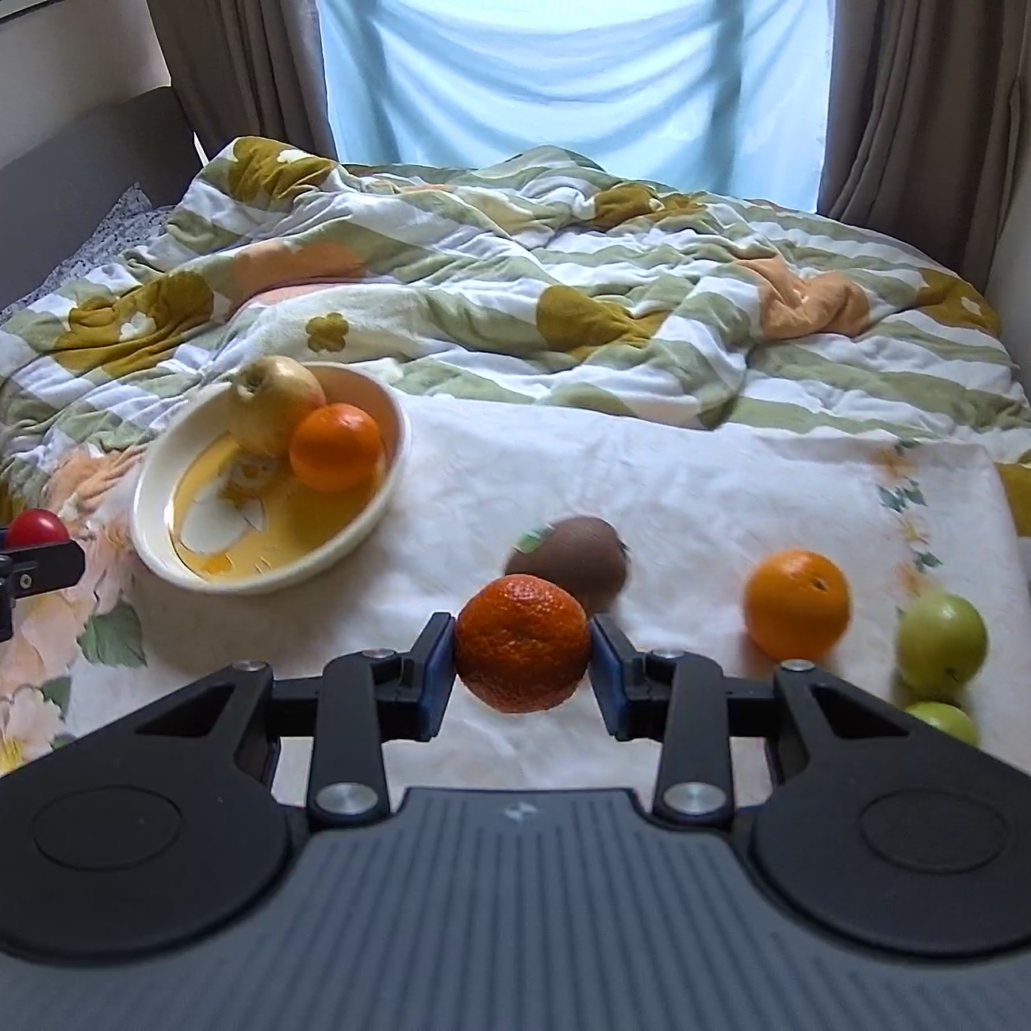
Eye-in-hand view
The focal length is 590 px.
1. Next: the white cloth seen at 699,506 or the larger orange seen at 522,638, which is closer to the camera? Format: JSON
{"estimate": "larger orange"}
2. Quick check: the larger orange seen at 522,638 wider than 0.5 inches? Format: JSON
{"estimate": true}
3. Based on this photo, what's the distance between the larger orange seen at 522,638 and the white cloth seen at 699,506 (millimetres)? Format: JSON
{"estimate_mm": 250}
